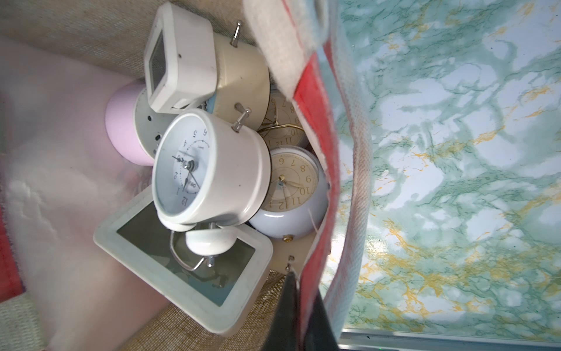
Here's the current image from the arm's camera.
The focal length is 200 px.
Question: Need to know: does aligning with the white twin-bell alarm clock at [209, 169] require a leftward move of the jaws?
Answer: Yes

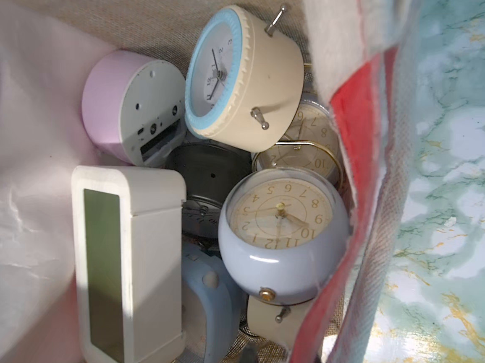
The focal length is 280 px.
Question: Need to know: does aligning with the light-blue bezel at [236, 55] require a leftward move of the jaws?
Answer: Yes

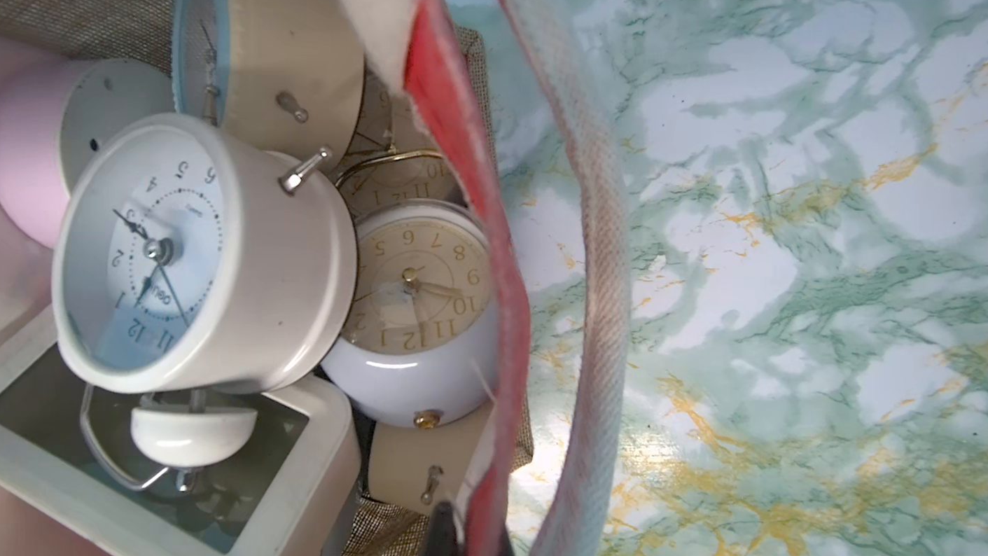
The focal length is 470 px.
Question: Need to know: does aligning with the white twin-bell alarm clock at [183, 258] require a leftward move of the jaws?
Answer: Yes

